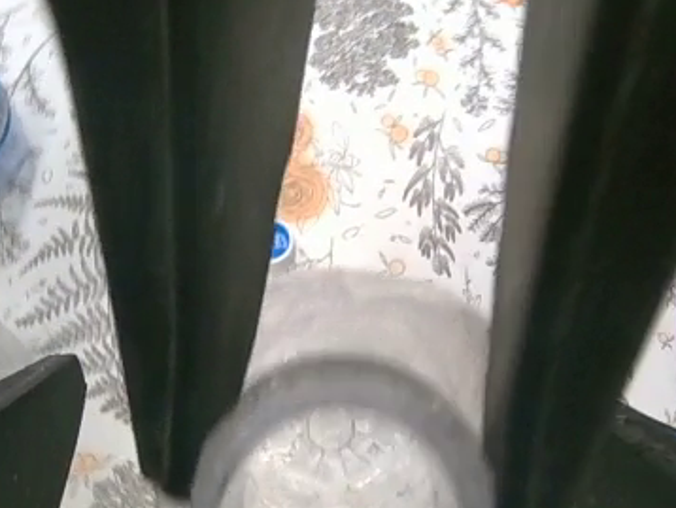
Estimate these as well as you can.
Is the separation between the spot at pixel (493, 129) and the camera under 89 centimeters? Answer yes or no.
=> Yes
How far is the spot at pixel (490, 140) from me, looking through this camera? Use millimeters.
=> 471 millimeters
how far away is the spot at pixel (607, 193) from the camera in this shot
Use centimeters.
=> 4.4 centimeters
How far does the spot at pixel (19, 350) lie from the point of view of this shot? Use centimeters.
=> 38.9 centimeters
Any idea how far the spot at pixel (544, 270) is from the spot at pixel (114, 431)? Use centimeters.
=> 37.0 centimeters
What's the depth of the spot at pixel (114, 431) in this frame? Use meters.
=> 0.381 meters
